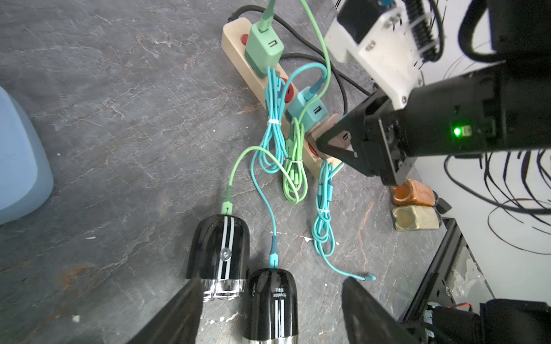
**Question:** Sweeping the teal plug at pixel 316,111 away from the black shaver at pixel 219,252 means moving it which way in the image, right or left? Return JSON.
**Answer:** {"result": "right"}

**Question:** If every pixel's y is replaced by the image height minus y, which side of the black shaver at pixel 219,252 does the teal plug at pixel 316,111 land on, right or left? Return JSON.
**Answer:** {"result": "right"}

